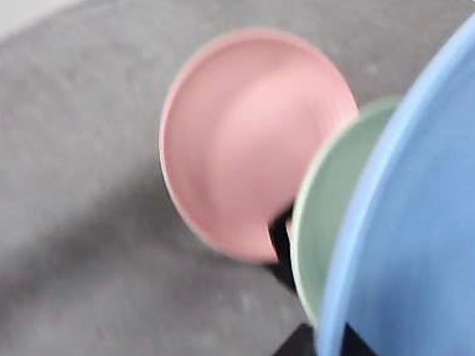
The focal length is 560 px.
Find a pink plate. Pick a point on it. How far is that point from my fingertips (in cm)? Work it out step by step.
Where the fingertips would meet: pixel (325, 342), depth ~ 12.3 cm
Pink plate: pixel (257, 98), depth ~ 49.6 cm
Ahead = object depth - fingertip depth = 49.6 - 12.3 = 37.3 cm
Right of the fingertips ~ -5.8 cm
Down from the fingertips ~ -12.7 cm
Distance = sqrt(ahead**2 + right**2 + down**2) = sqrt(37.3**2 + (-5.8)**2 + (-12.7)**2) = 39.8 cm
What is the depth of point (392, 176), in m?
0.12
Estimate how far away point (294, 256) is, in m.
0.36
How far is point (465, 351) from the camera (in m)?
0.15
